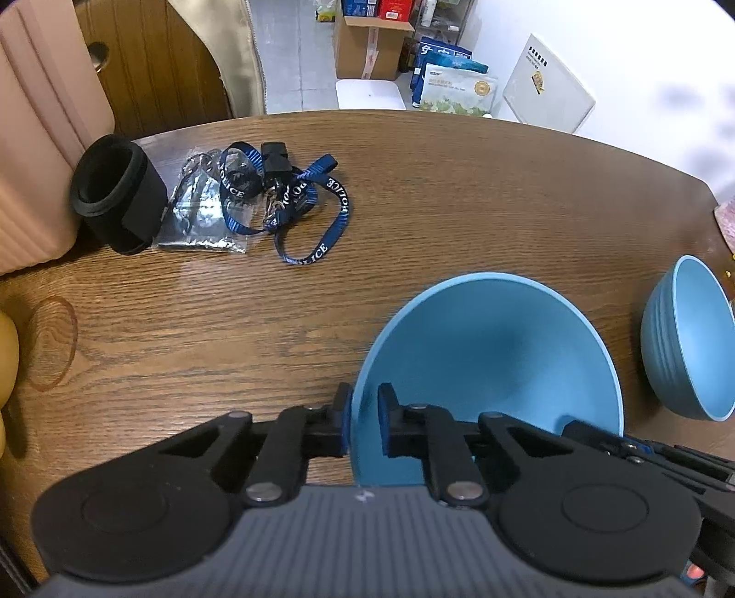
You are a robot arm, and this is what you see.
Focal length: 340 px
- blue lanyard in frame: True
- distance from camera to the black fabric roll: 16.9 centimeters
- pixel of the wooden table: (460, 193)
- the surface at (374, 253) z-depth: 24.4 centimeters
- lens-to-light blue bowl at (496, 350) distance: 19.1 centimeters
